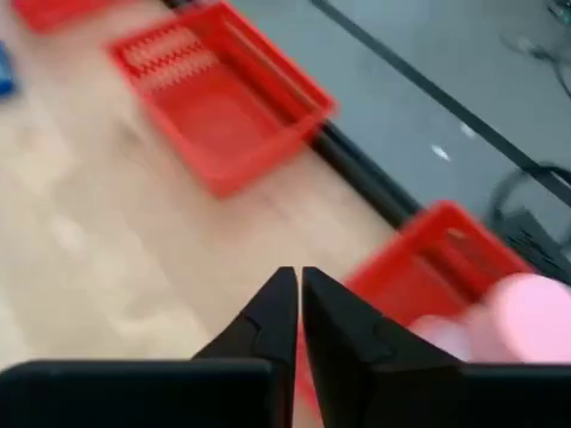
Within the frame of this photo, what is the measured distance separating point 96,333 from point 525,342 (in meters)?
0.24

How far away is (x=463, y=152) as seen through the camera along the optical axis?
1254 mm

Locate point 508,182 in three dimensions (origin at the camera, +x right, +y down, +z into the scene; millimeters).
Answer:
(668, -95, 1202)

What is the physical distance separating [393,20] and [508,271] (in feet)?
5.03

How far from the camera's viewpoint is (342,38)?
1.47 m

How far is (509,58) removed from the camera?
1501mm

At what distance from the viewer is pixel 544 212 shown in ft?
3.82

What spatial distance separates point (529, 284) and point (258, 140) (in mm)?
217

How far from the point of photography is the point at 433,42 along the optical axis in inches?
58.90

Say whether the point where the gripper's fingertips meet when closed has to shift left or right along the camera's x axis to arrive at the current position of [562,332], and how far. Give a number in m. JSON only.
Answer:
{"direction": "right", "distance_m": 0.118}

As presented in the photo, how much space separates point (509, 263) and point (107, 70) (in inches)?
14.04

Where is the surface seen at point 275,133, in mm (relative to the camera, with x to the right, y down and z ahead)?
(-9, -69, 332)

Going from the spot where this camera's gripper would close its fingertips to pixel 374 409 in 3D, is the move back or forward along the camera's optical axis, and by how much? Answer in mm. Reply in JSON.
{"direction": "back", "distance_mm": 54}

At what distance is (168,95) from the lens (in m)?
0.34

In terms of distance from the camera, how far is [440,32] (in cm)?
152.7

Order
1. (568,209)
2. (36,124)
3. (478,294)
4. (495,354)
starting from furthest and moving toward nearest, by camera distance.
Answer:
(568,209) > (36,124) > (478,294) > (495,354)

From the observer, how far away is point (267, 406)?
3.6cm

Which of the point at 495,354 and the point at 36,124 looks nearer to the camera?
the point at 495,354

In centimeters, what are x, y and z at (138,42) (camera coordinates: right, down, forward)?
(-11.6, -13.6, 29.6)

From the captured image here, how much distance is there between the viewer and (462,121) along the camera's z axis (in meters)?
1.31

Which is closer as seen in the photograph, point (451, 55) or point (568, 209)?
point (568, 209)

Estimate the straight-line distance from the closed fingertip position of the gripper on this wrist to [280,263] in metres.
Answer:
0.17

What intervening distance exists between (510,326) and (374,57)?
4.604 feet

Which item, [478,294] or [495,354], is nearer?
[495,354]

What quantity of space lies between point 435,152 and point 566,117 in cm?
53.6

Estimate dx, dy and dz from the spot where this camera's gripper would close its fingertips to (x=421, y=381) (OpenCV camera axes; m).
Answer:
(0.012, -0.001, -0.067)

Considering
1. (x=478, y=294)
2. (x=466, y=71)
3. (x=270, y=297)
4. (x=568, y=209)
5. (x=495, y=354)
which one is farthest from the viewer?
(x=466, y=71)
